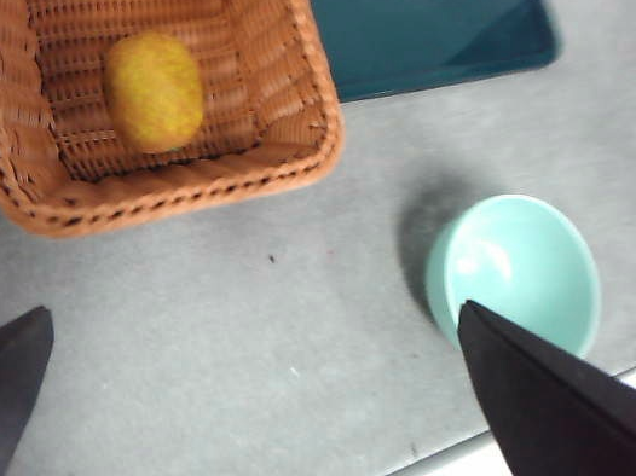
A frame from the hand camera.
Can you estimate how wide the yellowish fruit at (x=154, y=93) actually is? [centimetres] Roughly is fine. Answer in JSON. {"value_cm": 5}
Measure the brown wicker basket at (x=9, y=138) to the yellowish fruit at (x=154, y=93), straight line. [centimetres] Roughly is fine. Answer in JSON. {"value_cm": 8}
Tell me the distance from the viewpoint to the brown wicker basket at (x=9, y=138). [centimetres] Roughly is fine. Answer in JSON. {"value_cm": 27}
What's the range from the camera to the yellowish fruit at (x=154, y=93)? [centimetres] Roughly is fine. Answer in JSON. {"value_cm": 31}
